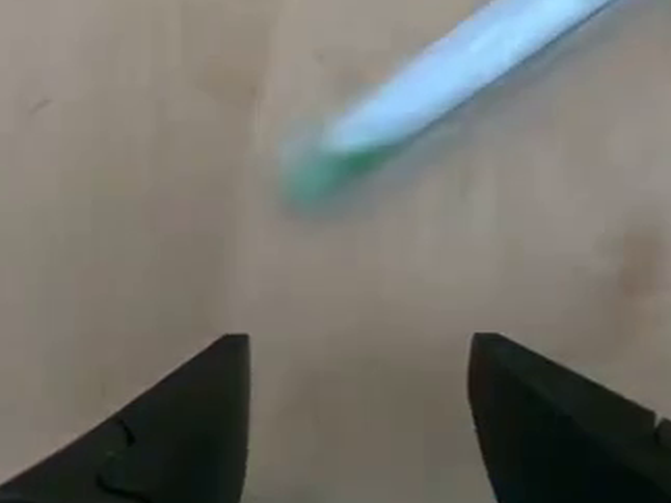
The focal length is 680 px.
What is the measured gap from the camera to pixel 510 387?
0.091m

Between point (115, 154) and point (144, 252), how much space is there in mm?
21

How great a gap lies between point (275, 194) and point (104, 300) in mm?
40

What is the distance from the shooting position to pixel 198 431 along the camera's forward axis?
0.072 m

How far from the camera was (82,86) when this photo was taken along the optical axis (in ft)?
0.440

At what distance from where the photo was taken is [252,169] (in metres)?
0.130

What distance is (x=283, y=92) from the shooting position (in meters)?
0.130

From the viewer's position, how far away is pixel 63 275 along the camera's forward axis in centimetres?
13.3

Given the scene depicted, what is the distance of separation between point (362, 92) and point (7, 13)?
7.7 cm

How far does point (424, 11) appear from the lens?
0.129 metres

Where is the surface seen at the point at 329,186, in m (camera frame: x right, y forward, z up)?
(-0.001, 0.129, 0.013)

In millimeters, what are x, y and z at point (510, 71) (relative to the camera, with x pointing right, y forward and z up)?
(32, 127, 33)

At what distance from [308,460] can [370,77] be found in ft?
0.241

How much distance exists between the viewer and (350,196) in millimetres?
129

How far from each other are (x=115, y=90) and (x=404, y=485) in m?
0.095

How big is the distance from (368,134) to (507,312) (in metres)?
0.042

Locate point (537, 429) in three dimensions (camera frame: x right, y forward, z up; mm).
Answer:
(24, 84, -22)

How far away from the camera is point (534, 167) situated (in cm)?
12.6
